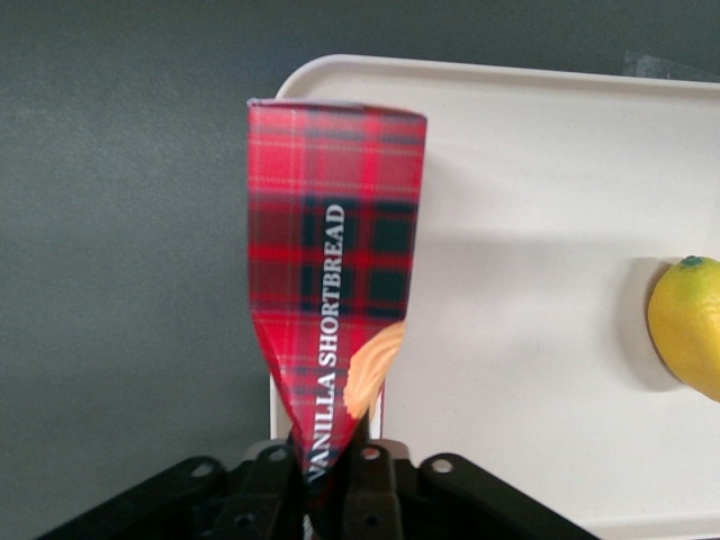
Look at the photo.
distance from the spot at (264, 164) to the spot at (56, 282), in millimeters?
approximately 162 millimeters

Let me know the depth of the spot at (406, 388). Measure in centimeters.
approximately 23.9 centimeters

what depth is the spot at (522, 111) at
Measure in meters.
approximately 0.223 meters

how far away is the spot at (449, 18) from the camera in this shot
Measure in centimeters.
approximately 21.2 centimeters

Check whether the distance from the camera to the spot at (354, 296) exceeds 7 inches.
no

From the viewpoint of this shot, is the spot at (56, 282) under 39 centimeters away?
yes

